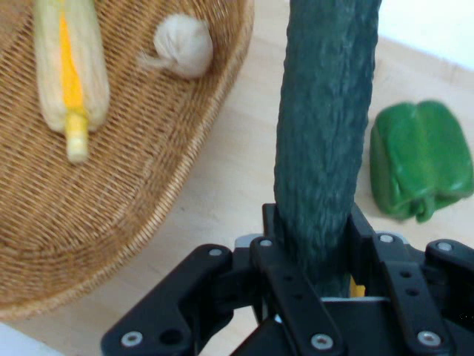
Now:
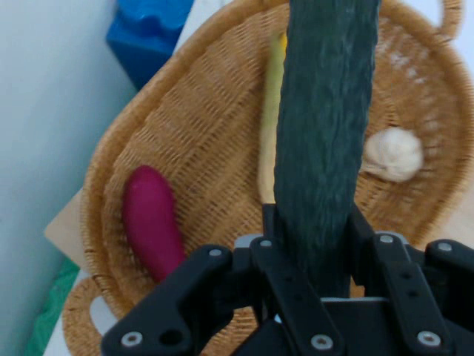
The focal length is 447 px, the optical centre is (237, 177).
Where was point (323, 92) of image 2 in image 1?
moved
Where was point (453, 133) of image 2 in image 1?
[232, 9]
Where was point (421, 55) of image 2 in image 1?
out of view
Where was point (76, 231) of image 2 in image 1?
out of view
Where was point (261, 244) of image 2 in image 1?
on the gripper
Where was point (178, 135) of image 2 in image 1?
out of view
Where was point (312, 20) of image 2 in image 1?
moved
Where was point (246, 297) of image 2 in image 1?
on the gripper
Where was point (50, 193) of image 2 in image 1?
out of view
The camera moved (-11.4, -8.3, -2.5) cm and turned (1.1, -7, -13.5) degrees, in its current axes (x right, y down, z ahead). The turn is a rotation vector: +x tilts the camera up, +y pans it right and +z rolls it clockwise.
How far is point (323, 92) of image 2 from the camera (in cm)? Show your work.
In image 1: it moved, so can't triangulate
Depth by eye ≈ 14.9 cm
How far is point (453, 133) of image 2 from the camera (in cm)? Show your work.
In image 1: (232, 9)
Lens distortion: small
Corrected for the turn = (232, 9) rotated by (-1.1, 7, 13.5) degrees = (325, 27)
Parallax in x = 325 − 453 = -128 px
Pixels from centre = 325 − 237 = 88 px
Depth = (focal length × move right − pixels from centre × move ahead) ÷ parallax = (447 × (-11.4) − 88 × (-2.5)) ÷ (-128) = (-5095.8 − (-220)) ÷ (-128) = -4875.8 ÷ (-128) = 38.1 cm
